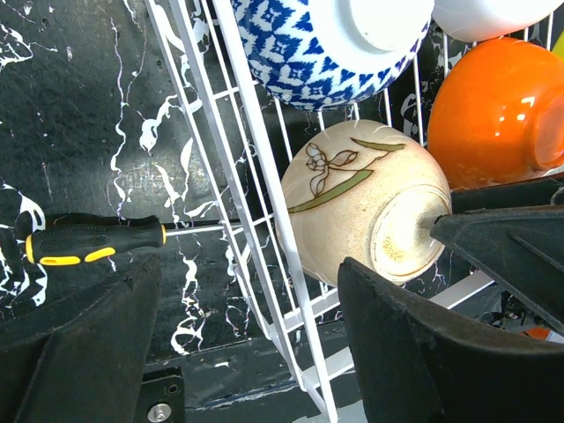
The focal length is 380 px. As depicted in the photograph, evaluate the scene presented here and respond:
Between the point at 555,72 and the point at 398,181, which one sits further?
the point at 555,72

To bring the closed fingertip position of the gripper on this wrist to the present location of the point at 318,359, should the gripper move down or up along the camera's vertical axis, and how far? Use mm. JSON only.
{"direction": "down", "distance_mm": 48}

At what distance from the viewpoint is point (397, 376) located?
0.089 metres

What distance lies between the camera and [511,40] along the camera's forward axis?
0.276 metres

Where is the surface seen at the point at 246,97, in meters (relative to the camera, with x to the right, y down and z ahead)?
(-0.011, -0.036, 0.120)

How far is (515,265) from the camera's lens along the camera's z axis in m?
0.200

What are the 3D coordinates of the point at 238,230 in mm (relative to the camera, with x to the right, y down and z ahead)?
(-34, 15, 295)

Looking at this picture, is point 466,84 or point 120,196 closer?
point 120,196

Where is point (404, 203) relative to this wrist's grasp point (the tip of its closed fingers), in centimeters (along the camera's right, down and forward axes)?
(8.0, -2.4, 6.5)

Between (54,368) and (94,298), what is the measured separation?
0.028 metres

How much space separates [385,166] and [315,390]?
13.7 centimetres

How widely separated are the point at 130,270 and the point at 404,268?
166 mm

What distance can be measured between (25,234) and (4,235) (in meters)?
0.011

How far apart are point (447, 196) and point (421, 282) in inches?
8.47

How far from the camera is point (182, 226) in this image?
0.906ft

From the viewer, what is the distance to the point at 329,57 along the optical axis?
18.6 cm

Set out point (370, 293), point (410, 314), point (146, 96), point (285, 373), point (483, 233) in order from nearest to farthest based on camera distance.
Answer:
point (410, 314)
point (370, 293)
point (483, 233)
point (146, 96)
point (285, 373)

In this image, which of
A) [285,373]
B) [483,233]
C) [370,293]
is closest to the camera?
[370,293]

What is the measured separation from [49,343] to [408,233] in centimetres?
19.4

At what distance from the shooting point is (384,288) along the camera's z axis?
0.347 ft

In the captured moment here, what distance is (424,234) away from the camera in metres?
0.228

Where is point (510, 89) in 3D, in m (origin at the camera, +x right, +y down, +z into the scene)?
(0.149, -0.080, 0.260)

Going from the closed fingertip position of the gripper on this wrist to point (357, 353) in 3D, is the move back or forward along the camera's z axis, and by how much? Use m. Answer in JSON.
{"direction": "back", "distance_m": 0.027}

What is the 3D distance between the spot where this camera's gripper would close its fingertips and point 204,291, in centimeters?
16.8

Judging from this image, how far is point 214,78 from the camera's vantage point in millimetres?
252

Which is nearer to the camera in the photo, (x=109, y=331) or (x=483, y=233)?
(x=109, y=331)

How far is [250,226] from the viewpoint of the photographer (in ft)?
0.569
